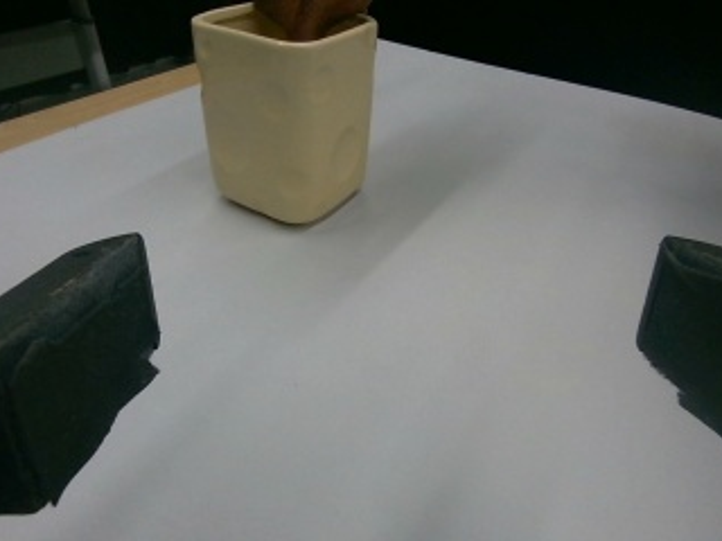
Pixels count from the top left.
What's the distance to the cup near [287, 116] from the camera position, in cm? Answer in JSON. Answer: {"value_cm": 25.6}
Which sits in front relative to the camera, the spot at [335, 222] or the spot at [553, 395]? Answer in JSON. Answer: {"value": "spot at [553, 395]"}
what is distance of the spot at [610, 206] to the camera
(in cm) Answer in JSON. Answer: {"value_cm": 35.2}
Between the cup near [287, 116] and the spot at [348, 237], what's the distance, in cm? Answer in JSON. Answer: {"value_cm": 8.3}
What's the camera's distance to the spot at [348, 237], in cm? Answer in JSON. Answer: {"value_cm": 30.3}
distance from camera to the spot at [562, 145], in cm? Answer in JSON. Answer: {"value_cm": 42.5}
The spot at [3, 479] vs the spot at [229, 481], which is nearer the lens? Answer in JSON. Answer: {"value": "spot at [3, 479]"}
